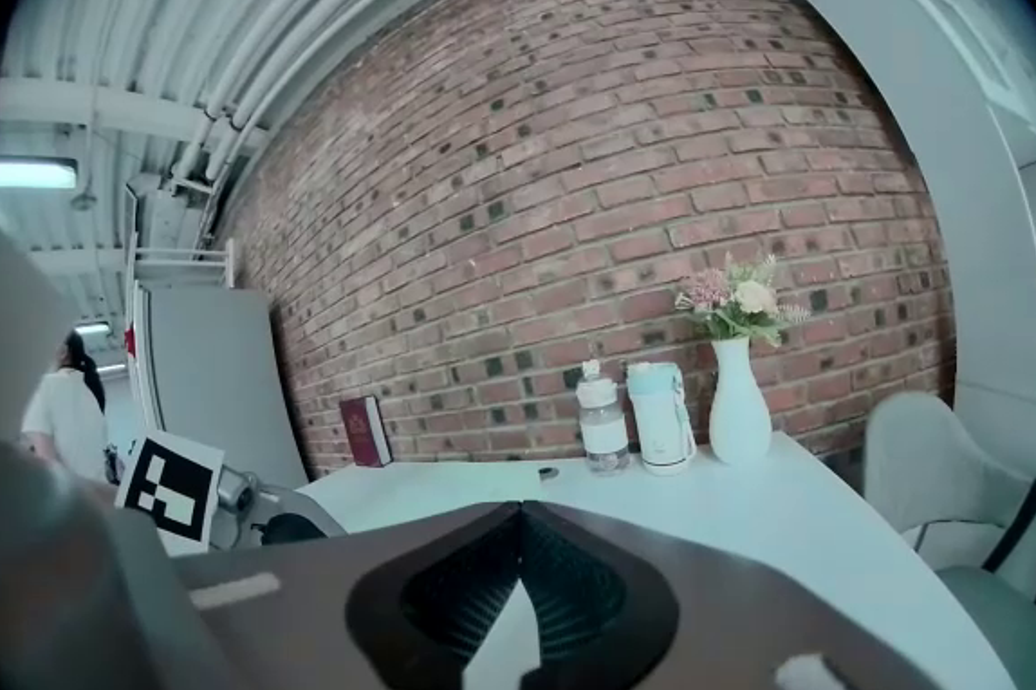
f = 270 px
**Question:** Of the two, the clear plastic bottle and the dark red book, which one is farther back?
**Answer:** Between the dark red book and the clear plastic bottle, the one that lies farther from the camera is the dark red book.

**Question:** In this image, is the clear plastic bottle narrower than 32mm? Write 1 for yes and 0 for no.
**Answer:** 0

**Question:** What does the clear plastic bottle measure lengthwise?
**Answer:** Lengthwise, the clear plastic bottle comes in at around 197mm.

